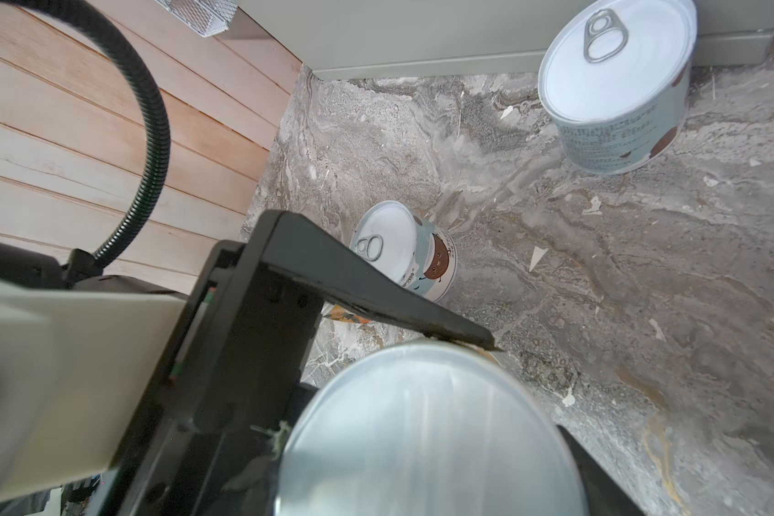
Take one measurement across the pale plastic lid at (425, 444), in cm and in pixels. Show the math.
Physical size ≈ 6.8 cm
Edge pixels: (286, 444), (565, 444)
Size in the image = 565 - 286 = 279 px
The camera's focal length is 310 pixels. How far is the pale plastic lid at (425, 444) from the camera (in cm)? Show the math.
Depth = focal length · physical size / size in the image = 310 · 6.8 / 279 = 7.6 cm
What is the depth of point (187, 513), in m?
0.108
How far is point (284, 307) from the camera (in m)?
0.120
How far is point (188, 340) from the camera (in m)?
0.104
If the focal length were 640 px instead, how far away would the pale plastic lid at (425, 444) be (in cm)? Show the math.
Depth = focal length · physical size / size in the image = 640 · 6.8 / 279 = 15.6 cm
